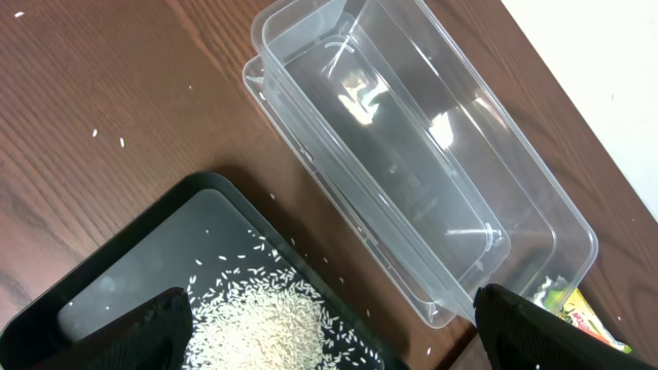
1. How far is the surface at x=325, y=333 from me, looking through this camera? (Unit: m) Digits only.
0.312
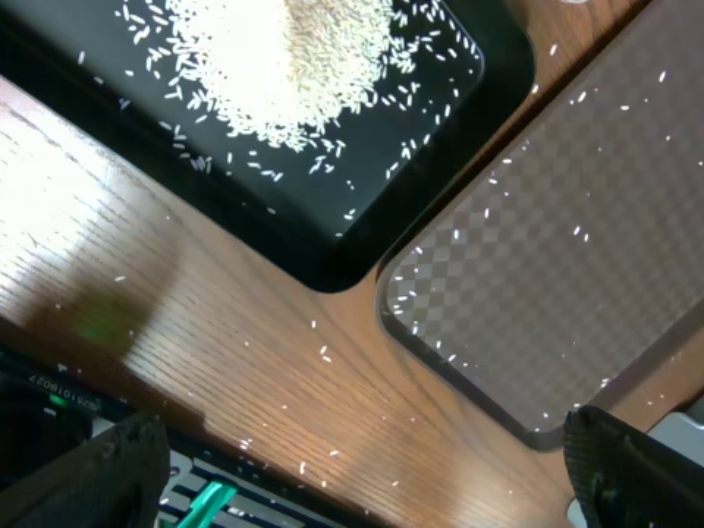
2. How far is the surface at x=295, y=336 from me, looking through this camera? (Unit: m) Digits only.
0.340
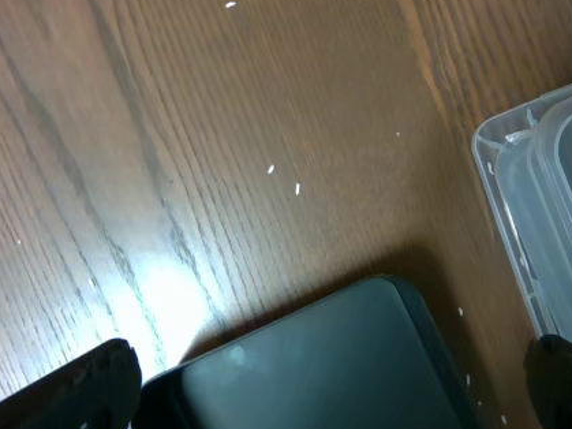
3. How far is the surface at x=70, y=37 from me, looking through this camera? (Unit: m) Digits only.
0.305
